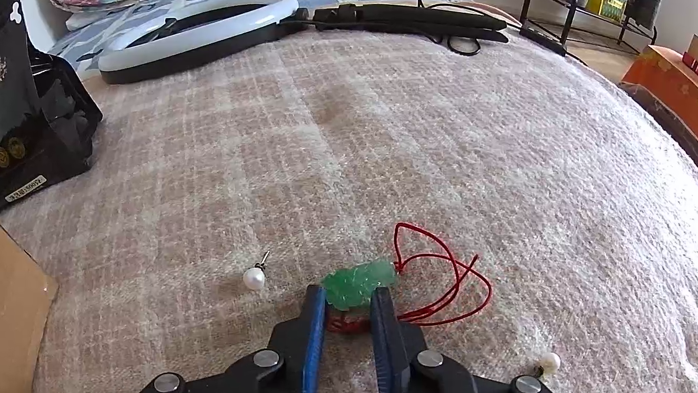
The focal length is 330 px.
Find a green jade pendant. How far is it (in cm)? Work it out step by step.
Position in the image: (348, 287)
Opposite edges: (355, 266), (365, 306)
Apparent span = sqrt((365 - 355)^2 + (306 - 266)^2) = 41 px
Physical span: about 1.5 cm
Distance from the camera = focal length * physical span / apparent span = 330 * 1.5 / 41 = 12.1 cm
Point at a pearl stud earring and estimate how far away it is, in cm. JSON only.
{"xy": [254, 277], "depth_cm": 12.4}
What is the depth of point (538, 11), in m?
1.507
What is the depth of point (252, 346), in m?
0.108
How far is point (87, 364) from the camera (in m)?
0.094
